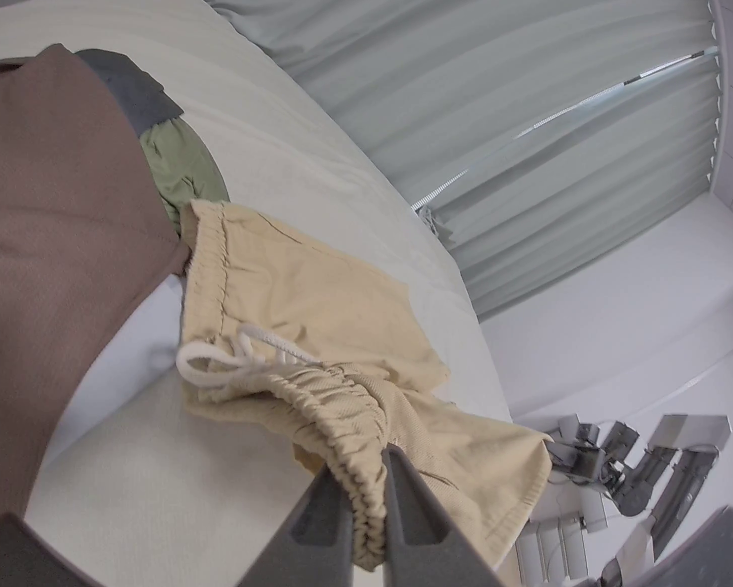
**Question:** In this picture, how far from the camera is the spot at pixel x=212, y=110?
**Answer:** 31.5cm

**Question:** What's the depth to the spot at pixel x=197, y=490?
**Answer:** 12.2cm

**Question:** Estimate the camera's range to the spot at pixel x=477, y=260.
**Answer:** 177.4cm

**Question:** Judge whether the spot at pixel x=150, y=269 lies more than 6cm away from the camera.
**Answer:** Yes

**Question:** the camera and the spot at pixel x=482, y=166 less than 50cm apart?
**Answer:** No

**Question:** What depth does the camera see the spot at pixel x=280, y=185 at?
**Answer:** 38.3cm

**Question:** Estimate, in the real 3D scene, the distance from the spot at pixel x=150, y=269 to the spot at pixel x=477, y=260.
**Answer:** 189.4cm

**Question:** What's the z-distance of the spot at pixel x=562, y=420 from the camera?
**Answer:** 177.3cm

